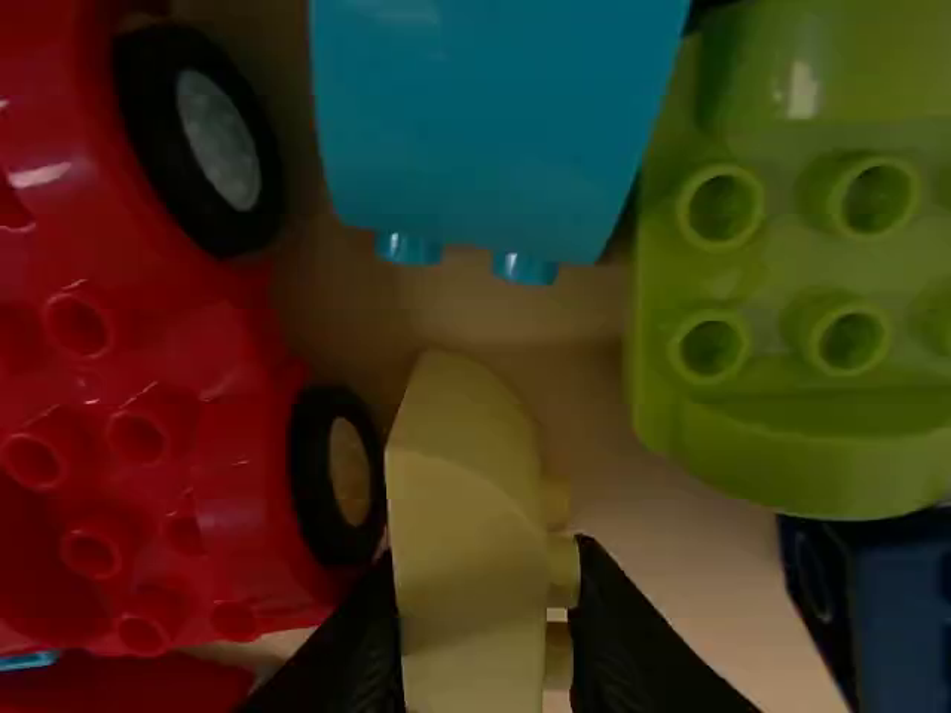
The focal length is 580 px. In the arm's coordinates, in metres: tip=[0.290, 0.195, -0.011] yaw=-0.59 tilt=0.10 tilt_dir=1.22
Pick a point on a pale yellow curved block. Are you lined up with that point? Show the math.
Pale yellow curved block: at (468, 581)
Spot straight below the gripper: (491, 572)
Offset right in the image ≈ -0.002 m
Offset up in the image ≈ 0.014 m
Image right, in the arm's axes = (cos(yaw), sin(yaw)) = (cos(-0.59), sin(-0.59)) = (0.831, -0.556)
Image up, in the arm's axes = (-sin(yaw), cos(yaw)) = (0.556, 0.831)
Move = offset right × image right + offset up × image up = -0.002 × (0.831, -0.556) + 0.014 × (0.556, 0.831) = (0.006, 0.013) m
New position = tip + move = (0.290, 0.195) + (0.006, 0.013) = (0.296, 0.208) m
Distance to move = √(0.006² + 0.013²) = 0.014 m
Lined up (within 0.02 m)? 0.014 < 0.02, so yes
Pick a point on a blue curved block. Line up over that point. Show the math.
Blue curved block: at (491, 119)
Spot straight below the gripper: (491, 572)
Offset right in the image ≈ 0.001 m
Offset up in the image ≈ 0.068 m
Image right, in the arm's axes = (cos(yaw), sin(yaw)) = (cos(-0.59), sin(-0.59)) = (0.831, -0.556)
Image up, in the arm's axes = (-sin(yaw), cos(yaw)) = (0.556, 0.831)
Move = offset right × image right + offset up × image up = 0.001 × (0.831, -0.556) + 0.068 × (0.556, 0.831) = (0.039, 0.056) m
New position = tip + move = (0.290, 0.195) + (0.039, 0.056) = (0.329, 0.251) m
Distance to move = √(0.039² + 0.056²) = 0.068 m
Lined up already (within 0.02 m)? 0.068 ≥ 0.02, so no
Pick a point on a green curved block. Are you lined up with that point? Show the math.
Green curved block: at (713, 422)
Spot straight below the gripper: (491, 572)
Offset right in the image ≈ 0.028 m
Offset up in the image ≈ 0.034 m
Image right, in the arm's axes = (cos(yaw), sin(yaw)) = (cos(-0.59), sin(-0.59)) = (0.831, -0.556)
Image up, in the arm's axes = (-sin(yaw), cos(yaw)) = (0.556, 0.831)
Move = offset right × image right + offset up × image up = 0.028 × (0.831, -0.556) + 0.034 × (0.556, 0.831) = (0.042, 0.013) m
New position = tip + move = (0.290, 0.195) + (0.042, 0.013) = (0.332, 0.208) m
Distance to move = √(0.042² + 0.013²) = 0.044 m
Lined up (within 0.02 m)? 0.044 ≥ 0.02, so no
